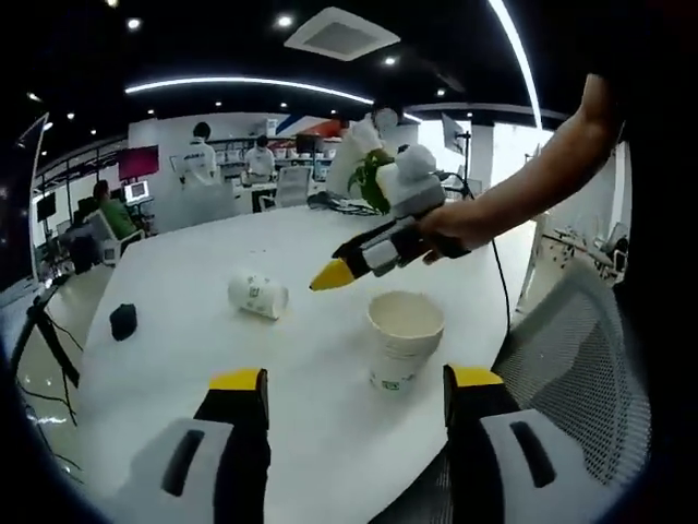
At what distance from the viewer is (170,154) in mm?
3134

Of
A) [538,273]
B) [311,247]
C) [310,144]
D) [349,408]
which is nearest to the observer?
[349,408]

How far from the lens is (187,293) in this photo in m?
0.40

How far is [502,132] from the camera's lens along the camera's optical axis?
4063 mm

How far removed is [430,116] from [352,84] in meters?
2.45

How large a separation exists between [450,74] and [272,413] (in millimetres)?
4812

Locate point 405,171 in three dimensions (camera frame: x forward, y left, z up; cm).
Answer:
(23.5, -5.6, 9.9)

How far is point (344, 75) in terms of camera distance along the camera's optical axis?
347.2 centimetres

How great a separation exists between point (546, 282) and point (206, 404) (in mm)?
3330

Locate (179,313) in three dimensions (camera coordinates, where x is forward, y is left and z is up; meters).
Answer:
(0.330, 0.323, -0.095)

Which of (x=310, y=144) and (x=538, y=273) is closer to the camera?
(x=538, y=273)

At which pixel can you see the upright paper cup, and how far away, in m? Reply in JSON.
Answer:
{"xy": [404, 340], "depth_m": 0.173}

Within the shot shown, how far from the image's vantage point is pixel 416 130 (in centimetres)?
542.2

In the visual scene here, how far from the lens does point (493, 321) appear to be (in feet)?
1.15

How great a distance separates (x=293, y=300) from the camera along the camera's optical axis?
407mm

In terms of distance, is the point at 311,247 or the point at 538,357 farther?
the point at 311,247

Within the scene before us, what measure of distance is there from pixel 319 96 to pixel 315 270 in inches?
225.76

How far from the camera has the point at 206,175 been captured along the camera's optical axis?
1902 mm
